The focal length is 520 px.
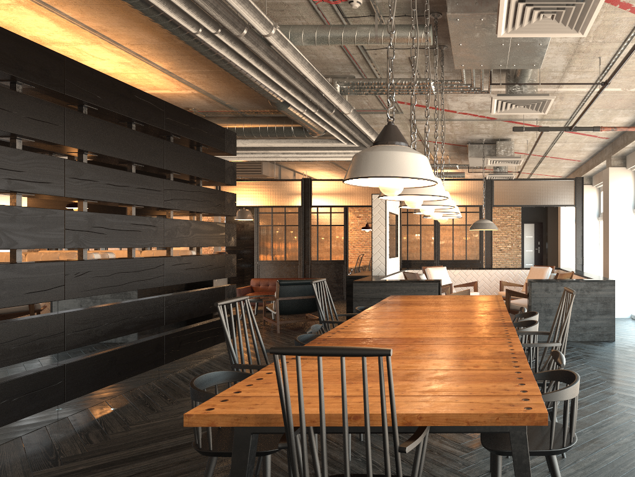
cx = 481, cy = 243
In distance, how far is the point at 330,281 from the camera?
40.1 ft

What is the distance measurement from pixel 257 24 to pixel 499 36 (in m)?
1.55

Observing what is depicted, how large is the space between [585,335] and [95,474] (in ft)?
17.7

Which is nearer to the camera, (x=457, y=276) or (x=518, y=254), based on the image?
(x=457, y=276)

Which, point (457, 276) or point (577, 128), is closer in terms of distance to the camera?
point (577, 128)

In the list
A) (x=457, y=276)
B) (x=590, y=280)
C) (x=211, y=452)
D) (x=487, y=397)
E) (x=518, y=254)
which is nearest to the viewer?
(x=487, y=397)

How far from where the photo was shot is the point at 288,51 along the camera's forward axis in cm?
372

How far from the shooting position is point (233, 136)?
6519 millimetres

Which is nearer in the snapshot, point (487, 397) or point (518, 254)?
point (487, 397)

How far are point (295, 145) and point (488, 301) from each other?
4.23 meters

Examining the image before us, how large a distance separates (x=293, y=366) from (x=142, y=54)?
420 cm

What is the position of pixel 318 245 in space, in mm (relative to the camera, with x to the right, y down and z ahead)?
(-3856, 46, 12226)

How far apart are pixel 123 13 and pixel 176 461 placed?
10.9ft

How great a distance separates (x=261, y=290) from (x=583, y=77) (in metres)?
7.87

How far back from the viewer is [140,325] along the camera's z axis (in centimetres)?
474

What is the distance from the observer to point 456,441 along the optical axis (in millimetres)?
3445

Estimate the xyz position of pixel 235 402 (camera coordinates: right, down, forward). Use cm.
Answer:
(-83, 54, 174)

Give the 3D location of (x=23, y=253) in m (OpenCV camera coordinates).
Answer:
(-4.07, 0.09, 4.59)

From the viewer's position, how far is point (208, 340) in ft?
19.4

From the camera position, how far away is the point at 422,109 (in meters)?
6.84

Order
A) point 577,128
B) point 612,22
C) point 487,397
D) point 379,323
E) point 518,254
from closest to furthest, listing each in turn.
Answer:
point 487,397 < point 379,323 < point 612,22 < point 577,128 < point 518,254

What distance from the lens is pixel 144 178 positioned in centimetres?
479

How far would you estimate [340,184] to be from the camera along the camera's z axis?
11177mm
